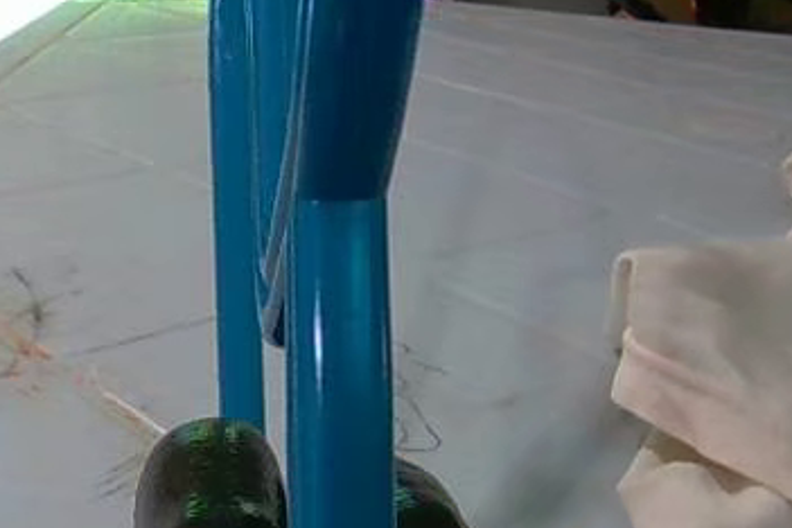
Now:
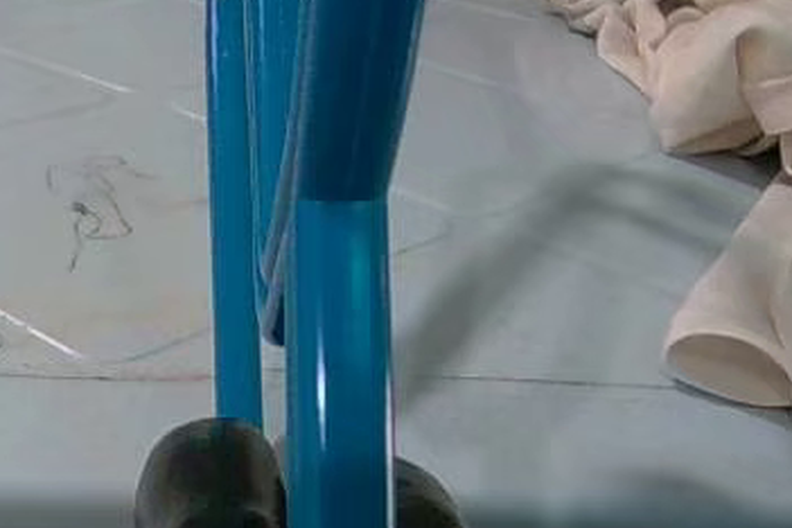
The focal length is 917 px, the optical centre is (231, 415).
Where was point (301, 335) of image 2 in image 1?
on the gripper
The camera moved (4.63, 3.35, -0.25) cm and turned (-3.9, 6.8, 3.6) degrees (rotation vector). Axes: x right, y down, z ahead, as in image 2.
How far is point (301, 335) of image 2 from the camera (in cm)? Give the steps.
In image 1: it moves with the camera, so can't triangulate
Estimated depth: about 6.3 cm
